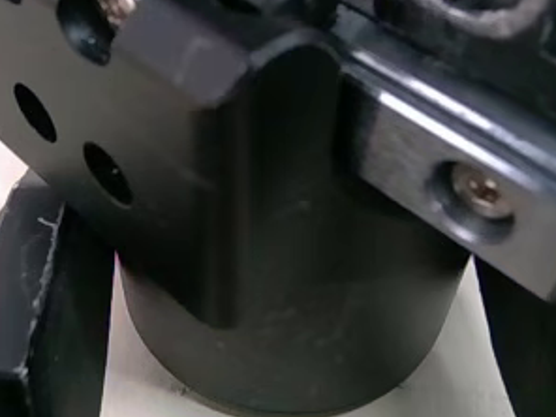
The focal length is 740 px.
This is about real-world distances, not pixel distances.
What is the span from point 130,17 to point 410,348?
5.3 cm

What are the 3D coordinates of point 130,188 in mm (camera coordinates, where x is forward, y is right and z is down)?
(60, -12, -2)

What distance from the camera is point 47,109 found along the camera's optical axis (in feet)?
0.203

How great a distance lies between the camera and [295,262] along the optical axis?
6.4cm

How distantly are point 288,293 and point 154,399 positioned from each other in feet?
0.118

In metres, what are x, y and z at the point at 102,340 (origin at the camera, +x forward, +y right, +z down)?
(0.078, -0.018, 0.013)

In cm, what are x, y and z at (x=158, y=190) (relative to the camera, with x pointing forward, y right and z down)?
(5.7, -0.9, -0.1)

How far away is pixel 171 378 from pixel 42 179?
36mm

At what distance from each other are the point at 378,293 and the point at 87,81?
0.120ft

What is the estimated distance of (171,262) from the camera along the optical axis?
63mm

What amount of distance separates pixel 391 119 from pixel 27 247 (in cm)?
3.5

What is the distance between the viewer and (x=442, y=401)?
0.322 feet

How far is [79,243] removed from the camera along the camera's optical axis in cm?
7.1

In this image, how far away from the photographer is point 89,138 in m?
0.060

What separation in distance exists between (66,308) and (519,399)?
47 mm

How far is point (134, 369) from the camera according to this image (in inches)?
3.84

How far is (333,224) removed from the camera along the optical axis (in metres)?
0.063

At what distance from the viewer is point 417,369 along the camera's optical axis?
3.92 inches
